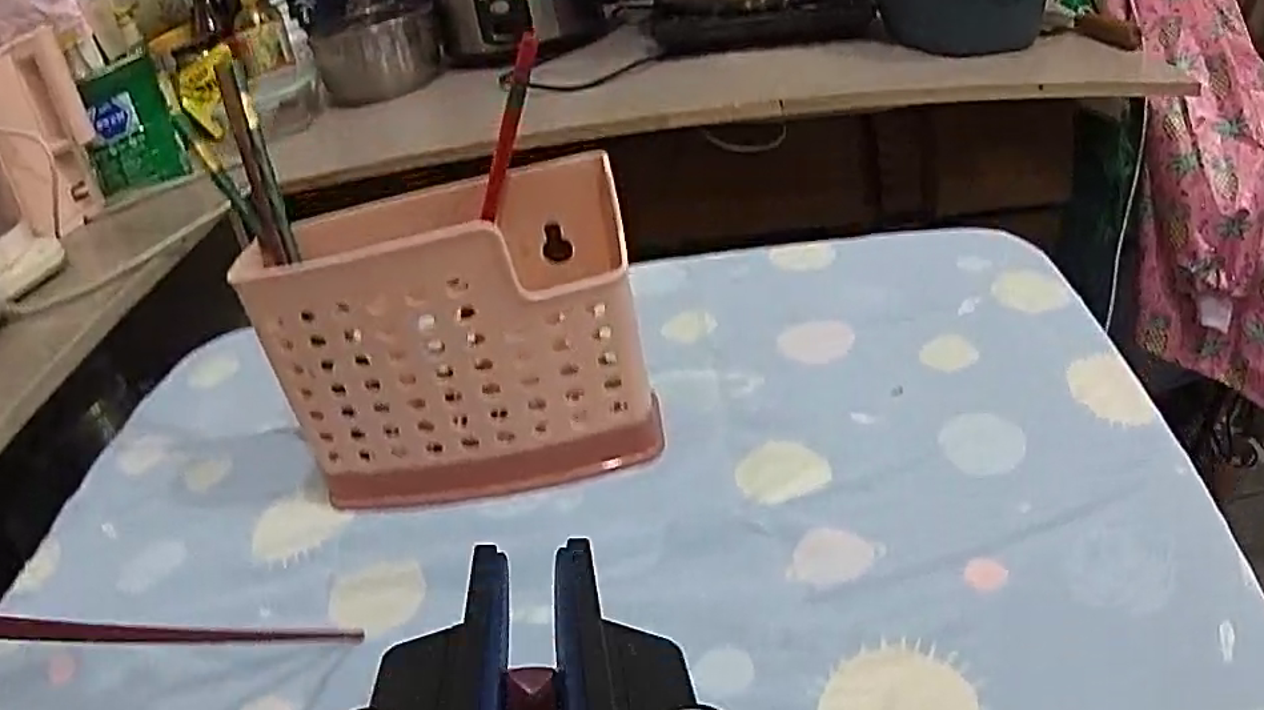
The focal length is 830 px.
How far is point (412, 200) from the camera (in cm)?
40.9
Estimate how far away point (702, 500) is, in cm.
38.5
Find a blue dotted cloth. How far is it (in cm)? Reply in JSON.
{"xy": [918, 534], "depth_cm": 33.0}
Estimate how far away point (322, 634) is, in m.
0.37
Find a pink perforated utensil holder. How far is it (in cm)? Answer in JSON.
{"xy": [445, 355], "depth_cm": 38.5}
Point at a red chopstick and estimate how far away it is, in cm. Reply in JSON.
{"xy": [526, 48], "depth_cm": 36.8}
